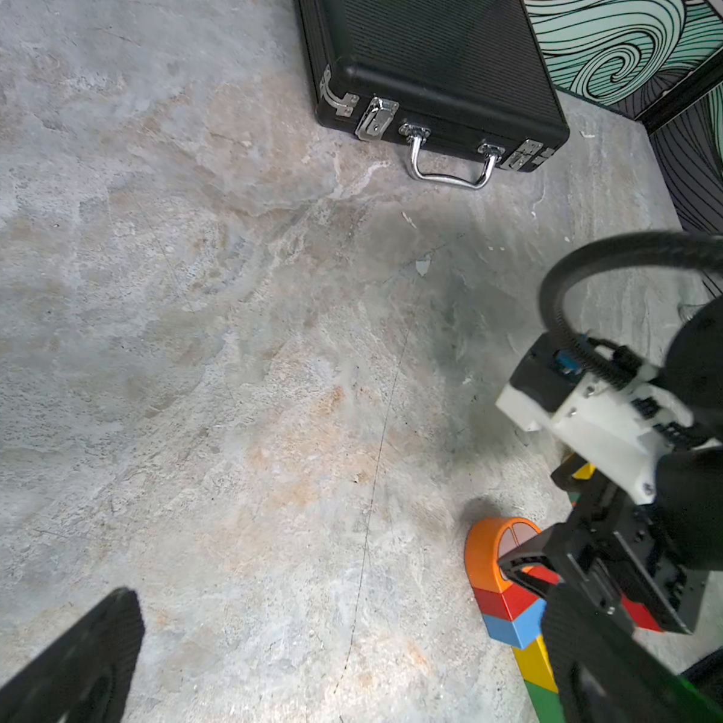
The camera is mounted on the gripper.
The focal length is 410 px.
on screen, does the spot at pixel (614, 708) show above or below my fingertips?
below

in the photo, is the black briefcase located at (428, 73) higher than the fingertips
yes

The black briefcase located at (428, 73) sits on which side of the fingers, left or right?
right

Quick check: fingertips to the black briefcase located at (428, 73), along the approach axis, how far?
39.4 centimetres

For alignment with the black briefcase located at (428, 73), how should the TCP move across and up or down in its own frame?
8.0 centimetres to the right, 14.8 centimetres up

